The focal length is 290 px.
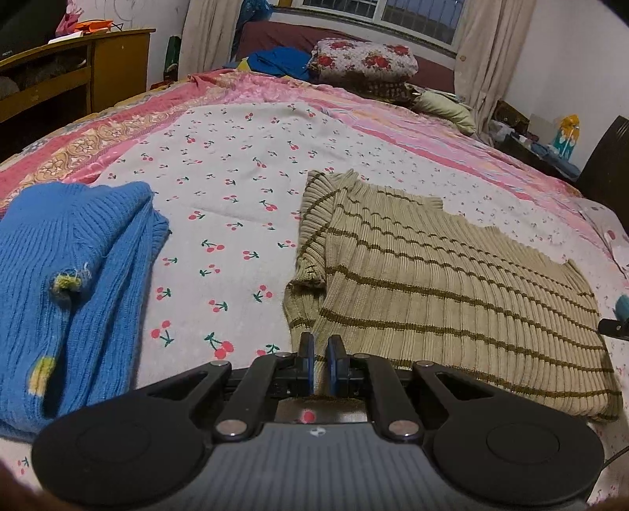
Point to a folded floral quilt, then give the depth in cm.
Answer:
(365, 58), 124.6 cm

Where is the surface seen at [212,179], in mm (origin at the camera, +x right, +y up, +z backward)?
(-110, 100, -284)

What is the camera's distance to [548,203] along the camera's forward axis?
0.644m

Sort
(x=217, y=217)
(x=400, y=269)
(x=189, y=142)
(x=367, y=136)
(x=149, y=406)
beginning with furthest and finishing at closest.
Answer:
(x=367, y=136) → (x=189, y=142) → (x=217, y=217) → (x=400, y=269) → (x=149, y=406)

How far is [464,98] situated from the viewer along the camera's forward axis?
1600mm

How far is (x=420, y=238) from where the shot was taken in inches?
8.87

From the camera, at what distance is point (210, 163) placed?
1.021 feet

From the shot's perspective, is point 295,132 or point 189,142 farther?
point 295,132

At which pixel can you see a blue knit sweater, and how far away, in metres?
[70, 282], 0.109 metres

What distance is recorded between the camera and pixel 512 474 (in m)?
0.037

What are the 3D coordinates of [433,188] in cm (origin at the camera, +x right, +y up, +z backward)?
(18.3, 13.5, -42.5)

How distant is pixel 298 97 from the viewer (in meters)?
0.692

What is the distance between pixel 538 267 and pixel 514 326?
158mm

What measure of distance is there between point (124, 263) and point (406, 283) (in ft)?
0.579

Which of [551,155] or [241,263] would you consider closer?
[241,263]

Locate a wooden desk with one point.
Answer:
(98, 67)

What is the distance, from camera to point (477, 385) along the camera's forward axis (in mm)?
74

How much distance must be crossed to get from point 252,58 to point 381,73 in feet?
2.646

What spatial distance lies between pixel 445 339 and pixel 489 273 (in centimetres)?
9.1

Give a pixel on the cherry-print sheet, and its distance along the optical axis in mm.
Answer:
(235, 196), 267 mm

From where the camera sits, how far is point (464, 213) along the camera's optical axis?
0.391 m
